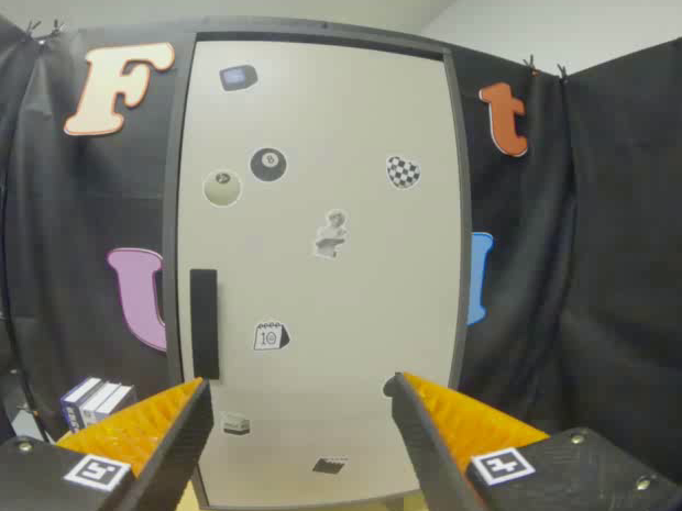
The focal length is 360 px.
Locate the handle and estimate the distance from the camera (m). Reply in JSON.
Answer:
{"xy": [202, 323], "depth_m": 0.370}

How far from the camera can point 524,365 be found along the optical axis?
3.696 feet

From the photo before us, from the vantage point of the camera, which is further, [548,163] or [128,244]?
[548,163]

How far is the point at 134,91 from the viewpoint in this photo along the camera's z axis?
729 mm

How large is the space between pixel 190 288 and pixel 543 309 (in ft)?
3.855

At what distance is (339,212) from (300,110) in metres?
0.152

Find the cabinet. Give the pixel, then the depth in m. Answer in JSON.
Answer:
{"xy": [319, 269], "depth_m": 0.416}

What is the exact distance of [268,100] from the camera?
39.3 centimetres

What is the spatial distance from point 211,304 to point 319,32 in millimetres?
438

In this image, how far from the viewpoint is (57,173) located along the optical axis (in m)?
0.693

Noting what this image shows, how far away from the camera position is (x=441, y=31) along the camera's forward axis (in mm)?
2093

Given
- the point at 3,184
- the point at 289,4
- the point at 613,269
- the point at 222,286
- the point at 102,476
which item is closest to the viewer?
the point at 102,476

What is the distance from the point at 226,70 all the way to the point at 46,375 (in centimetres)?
98.3

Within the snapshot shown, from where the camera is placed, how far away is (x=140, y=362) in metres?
0.777

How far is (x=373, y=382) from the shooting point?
1.458 feet

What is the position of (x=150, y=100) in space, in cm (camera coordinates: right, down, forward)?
(-47.7, -45.2, 74.3)

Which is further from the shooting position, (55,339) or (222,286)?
(55,339)

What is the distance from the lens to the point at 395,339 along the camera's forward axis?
44.5 centimetres

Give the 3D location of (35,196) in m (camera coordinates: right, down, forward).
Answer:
(-0.790, -0.170, 0.679)
